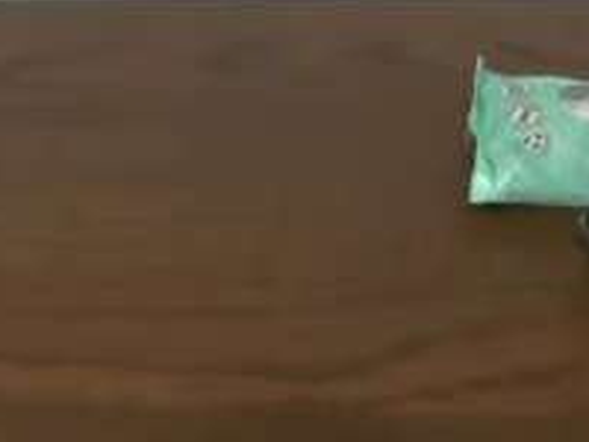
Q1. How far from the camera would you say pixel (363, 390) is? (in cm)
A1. 34.1 centimetres.

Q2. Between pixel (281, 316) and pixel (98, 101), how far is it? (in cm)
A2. 18.8 centimetres.

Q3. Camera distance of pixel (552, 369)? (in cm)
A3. 35.6 centimetres.

